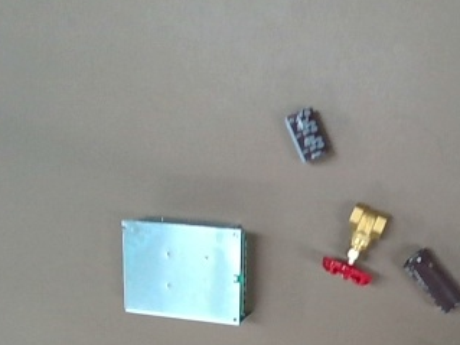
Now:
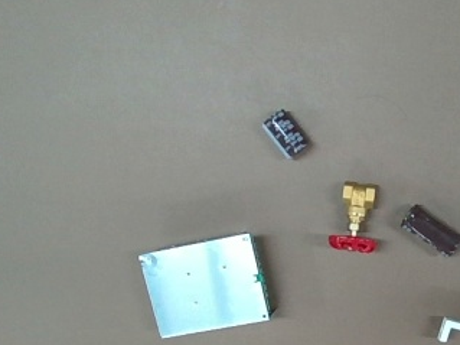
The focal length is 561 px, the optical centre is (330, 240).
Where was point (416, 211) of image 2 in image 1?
[424, 255]
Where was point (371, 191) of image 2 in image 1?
[382, 221]
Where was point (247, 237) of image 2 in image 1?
[238, 233]
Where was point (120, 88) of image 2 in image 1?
[146, 38]
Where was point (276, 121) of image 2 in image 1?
[300, 119]
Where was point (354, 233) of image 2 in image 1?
[351, 260]
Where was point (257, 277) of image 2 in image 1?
[238, 278]
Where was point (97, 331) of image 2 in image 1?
[63, 283]
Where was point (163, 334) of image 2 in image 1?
[128, 307]
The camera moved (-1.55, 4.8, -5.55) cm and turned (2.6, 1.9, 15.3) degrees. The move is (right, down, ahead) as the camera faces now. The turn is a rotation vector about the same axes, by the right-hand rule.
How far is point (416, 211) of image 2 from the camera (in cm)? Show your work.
In image 1: (424, 255)
Lens distortion: small
Without the rotation = (424, 255) rotated by (-2.6, -1.9, -15.3) degrees = (409, 257)
Shift in y = 257 − 211 = 46 px
Pixels from centre = 257 − 240 = 17 px
Depth = (focal length × move down − pixels from centre × move ahead) ÷ shift = (561 × 4.8 − 17 × (-5.55)) ÷ 46 = (2692.8 − (-94.35)) ÷ 46 = 2787.15 ÷ 46 = 60.6 cm
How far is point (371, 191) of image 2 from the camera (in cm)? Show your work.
In image 1: (382, 221)
Lens distortion: small
Without the rotation = (382, 221) rotated by (-2.6, -1.9, -15.3) degrees = (360, 236)
Shift in y = 236 − 191 = 45 px
Pixels from centre = 236 − 240 = -4 px
Depth = (focal length × move down − pixels from centre × move ahead) ÷ shift = (561 × 4.8 − (-4) × (-5.55)) ÷ 45 = (2692.8 − 22.2) ÷ 45 = 2670.6 ÷ 45 = 59.3 cm
